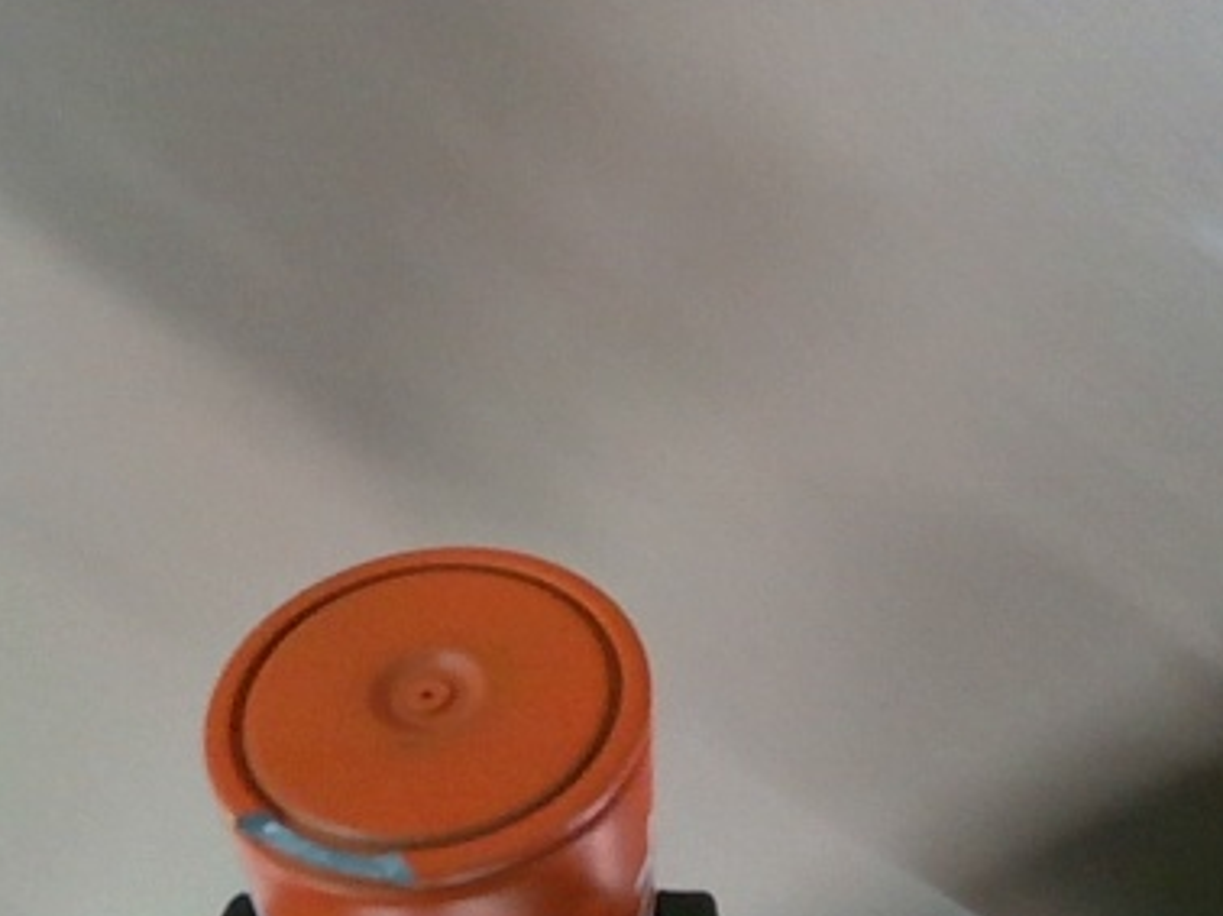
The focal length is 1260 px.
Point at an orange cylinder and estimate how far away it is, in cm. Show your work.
Position in the image: (431, 723)
Edge pixels: (256, 903), (650, 896)
Apparent size = √((650 − 256)² + (903 − 896)²) = 394 px
Real size ≈ 3.9 cm
Distance = focal length × real size ÷ apparent size = 1260 × 3.9 ÷ 394 = 12.5 cm
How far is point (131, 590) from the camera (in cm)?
31.2
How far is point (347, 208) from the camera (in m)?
0.233
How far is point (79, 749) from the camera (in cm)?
36.0
